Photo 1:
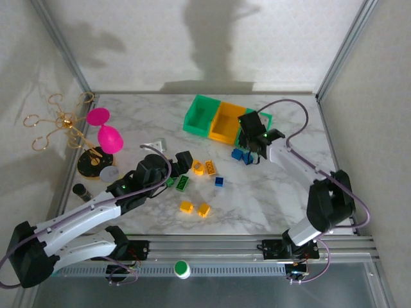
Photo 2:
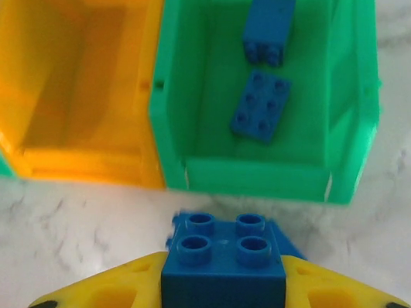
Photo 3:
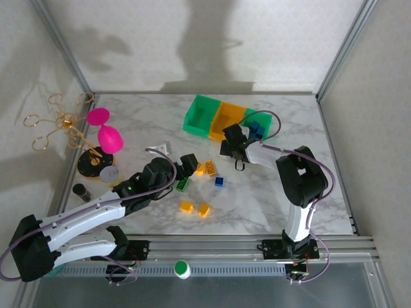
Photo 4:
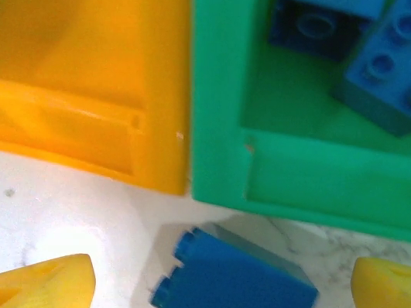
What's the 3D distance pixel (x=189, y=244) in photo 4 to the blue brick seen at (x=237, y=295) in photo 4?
~2.0cm

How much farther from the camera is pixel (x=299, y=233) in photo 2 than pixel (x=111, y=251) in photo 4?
9.2cm

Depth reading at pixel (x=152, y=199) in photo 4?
~12.5cm

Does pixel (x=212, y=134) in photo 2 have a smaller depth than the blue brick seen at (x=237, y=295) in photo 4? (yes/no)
no

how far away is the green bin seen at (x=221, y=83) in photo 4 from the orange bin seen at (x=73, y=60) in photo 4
~9.8cm

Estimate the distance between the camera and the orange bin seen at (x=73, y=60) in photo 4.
~13.6cm

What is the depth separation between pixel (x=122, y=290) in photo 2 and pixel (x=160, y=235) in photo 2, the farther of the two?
~16.8cm

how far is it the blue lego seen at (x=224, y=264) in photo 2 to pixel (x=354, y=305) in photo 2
~3.1cm

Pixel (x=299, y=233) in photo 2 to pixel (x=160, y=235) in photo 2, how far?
~10.6cm

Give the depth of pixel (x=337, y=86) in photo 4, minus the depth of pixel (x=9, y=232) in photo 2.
-16.3cm

